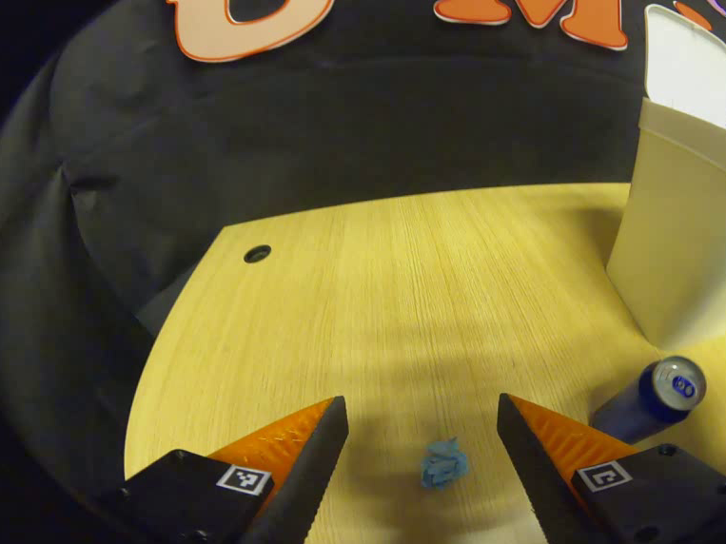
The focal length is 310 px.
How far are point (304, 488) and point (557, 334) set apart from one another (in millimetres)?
335

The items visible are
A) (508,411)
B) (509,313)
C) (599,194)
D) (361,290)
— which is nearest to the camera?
(508,411)

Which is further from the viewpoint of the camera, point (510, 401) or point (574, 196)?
point (574, 196)

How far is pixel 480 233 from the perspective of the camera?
0.496 m

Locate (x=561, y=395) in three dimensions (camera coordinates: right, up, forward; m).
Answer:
(0.196, -0.147, 0.239)

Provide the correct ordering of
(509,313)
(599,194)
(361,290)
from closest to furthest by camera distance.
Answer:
(509,313) → (361,290) → (599,194)

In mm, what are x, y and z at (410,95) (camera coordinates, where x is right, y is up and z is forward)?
(69, 360, 458)

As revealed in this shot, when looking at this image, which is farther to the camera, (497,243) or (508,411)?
(497,243)

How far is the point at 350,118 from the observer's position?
49.9 centimetres

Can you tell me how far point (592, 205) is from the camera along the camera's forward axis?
0.510 meters

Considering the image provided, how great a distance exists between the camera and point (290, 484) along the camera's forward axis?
0.075 metres

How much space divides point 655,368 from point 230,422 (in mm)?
421

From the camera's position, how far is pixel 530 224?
1.611 ft

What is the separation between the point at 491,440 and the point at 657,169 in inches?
14.38

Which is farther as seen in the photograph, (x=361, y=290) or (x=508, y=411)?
(x=361, y=290)

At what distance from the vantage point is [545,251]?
426 mm

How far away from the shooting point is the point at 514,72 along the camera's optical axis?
39.4 cm

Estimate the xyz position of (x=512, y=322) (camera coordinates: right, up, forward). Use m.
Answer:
(0.179, -0.072, 0.332)

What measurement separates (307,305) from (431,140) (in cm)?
40.9

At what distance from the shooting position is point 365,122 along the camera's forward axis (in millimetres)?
504

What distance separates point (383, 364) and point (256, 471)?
0.849 ft

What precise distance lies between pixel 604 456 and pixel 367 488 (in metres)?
0.227

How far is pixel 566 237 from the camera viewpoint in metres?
0.444
